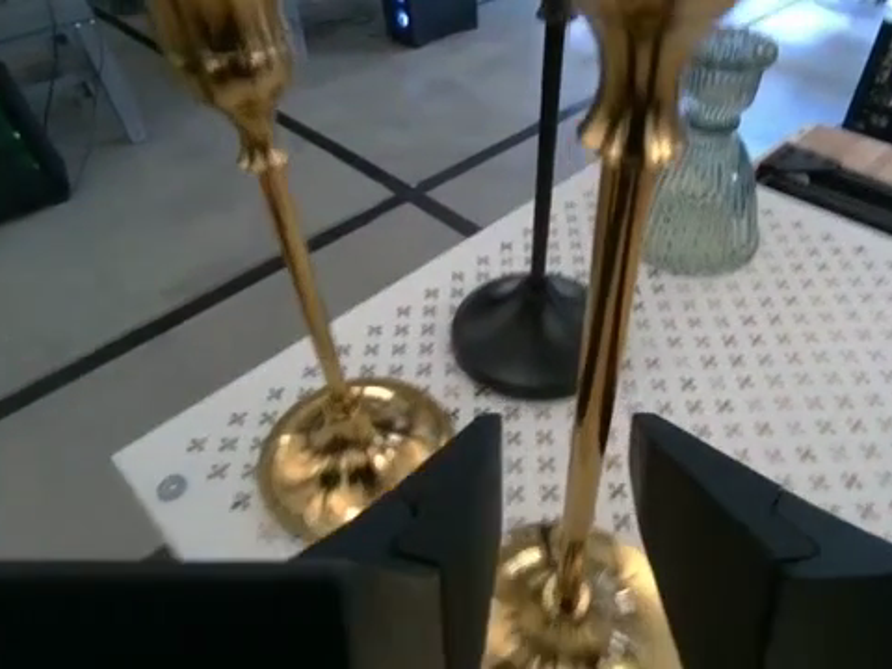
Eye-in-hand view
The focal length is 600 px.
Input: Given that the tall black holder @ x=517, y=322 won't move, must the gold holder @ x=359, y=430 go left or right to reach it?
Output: right
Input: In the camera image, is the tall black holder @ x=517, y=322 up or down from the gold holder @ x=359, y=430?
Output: up
